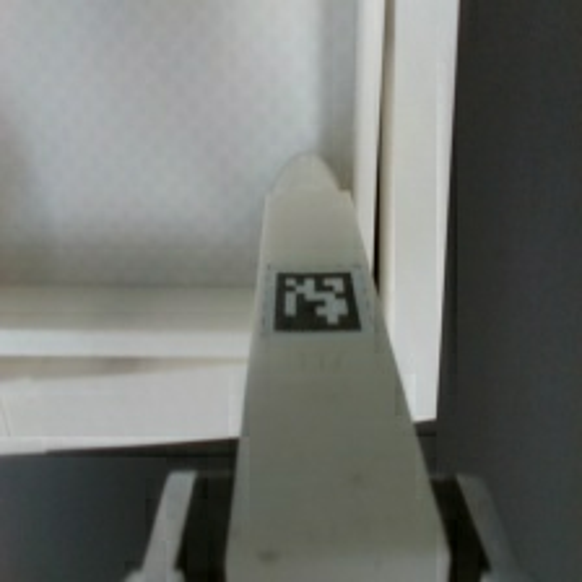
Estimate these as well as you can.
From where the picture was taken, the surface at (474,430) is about 8.3 inches away.
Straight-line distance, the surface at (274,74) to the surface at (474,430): 5.6 inches.
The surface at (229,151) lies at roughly 7.1 inches from the camera.
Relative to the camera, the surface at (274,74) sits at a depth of 6.8 inches.
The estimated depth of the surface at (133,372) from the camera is 7.0 inches.
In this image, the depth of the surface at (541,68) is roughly 6.7 inches.
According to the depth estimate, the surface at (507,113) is 6.9 inches from the camera.
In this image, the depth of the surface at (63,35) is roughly 6.7 inches.
